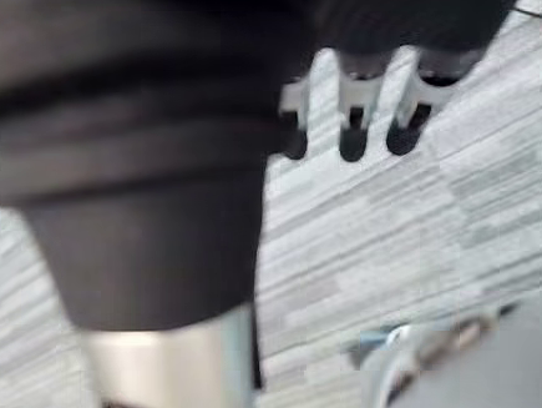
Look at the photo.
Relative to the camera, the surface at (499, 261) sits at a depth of 22.6 in.
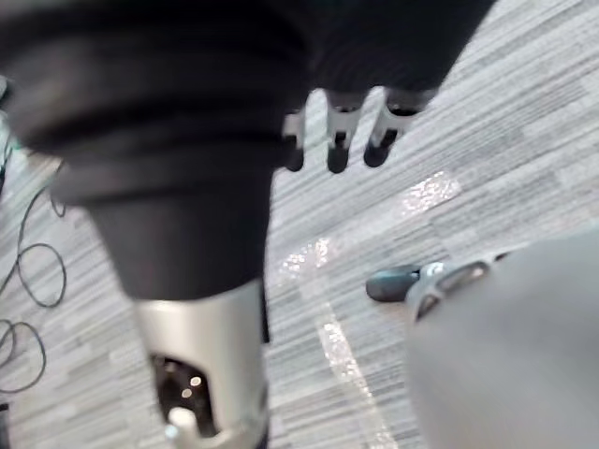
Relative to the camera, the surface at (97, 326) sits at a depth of 36.1 in.
